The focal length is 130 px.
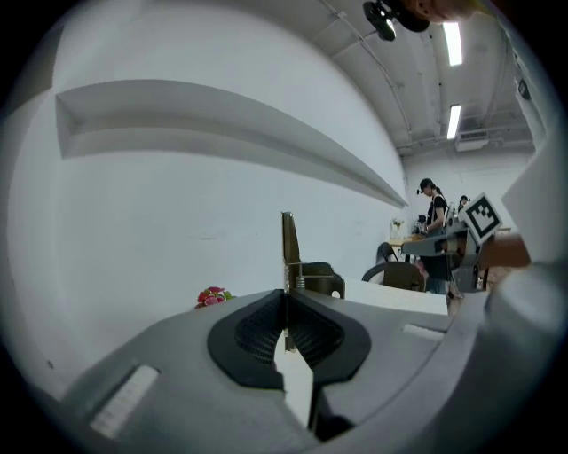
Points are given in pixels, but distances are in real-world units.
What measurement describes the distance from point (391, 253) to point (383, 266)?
0.561 m

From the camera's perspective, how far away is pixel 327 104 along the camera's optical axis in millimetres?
601

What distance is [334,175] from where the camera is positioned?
852 mm

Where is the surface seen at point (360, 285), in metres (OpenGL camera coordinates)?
(0.370, -0.295, -0.564)

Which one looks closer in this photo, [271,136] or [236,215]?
[236,215]

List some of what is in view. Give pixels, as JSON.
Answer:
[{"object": "clip", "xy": [288, 245]}]

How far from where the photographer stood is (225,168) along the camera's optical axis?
44.4cm

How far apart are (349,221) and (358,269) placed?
1.501ft

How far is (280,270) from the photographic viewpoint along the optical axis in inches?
22.31

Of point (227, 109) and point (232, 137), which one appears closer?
point (227, 109)

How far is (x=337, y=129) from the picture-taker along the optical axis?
24.67 inches

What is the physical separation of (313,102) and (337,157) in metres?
0.363

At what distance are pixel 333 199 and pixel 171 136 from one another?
0.871m

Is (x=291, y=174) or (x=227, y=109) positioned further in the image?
(x=291, y=174)

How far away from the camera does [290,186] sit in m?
0.620

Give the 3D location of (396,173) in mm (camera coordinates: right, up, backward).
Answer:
(2022, 940, -1913)

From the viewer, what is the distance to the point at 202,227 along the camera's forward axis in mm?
397

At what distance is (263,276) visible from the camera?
51.8 cm
